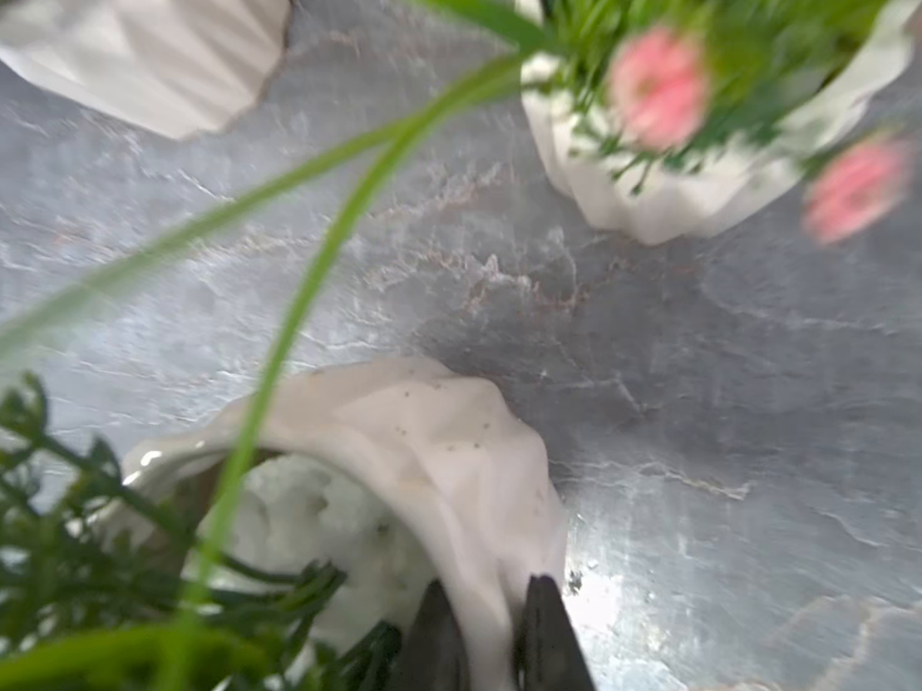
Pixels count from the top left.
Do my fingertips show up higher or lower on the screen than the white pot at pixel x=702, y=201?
lower
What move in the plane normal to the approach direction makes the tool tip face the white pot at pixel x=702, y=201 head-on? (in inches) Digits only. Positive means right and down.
+2.0, -1.9
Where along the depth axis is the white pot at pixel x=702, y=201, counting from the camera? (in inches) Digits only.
5.2
